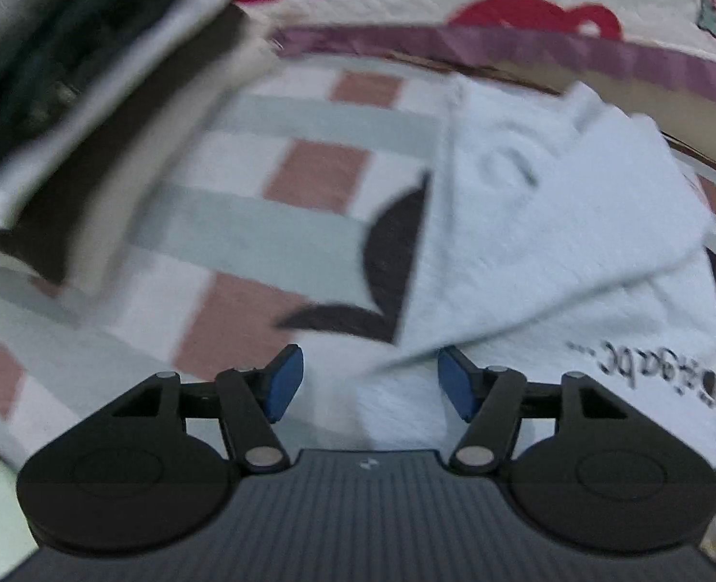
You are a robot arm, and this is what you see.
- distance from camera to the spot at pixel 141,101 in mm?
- 192 mm
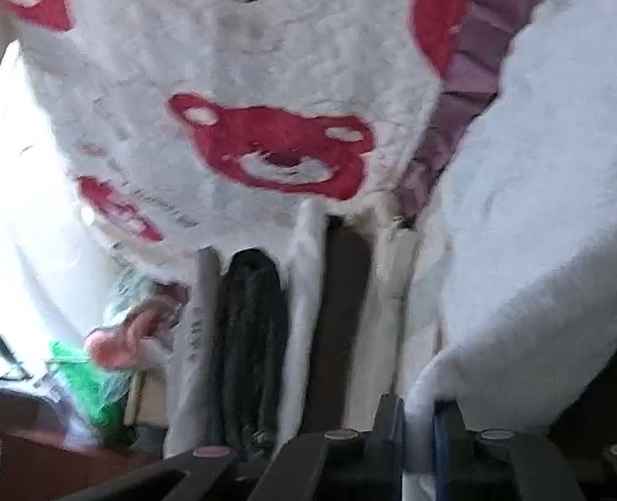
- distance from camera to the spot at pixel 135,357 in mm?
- 1152 mm
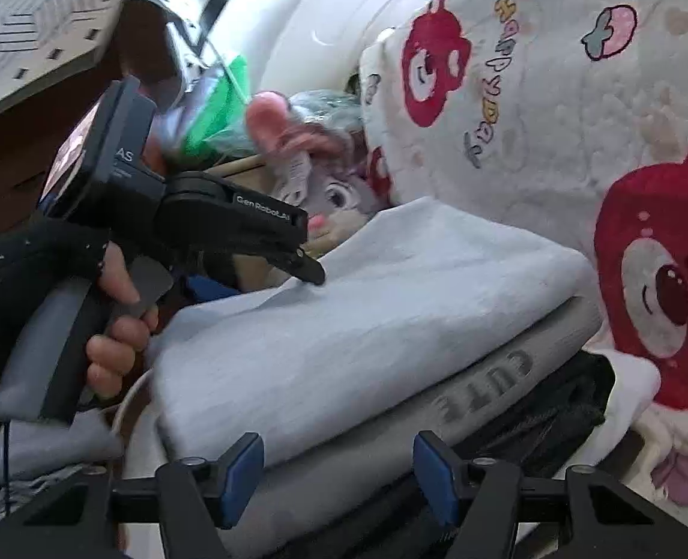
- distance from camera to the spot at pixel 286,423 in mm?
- 175 mm
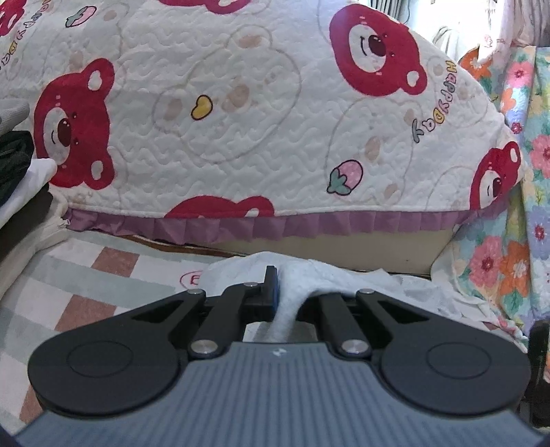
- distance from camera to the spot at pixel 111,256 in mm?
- 356 mm
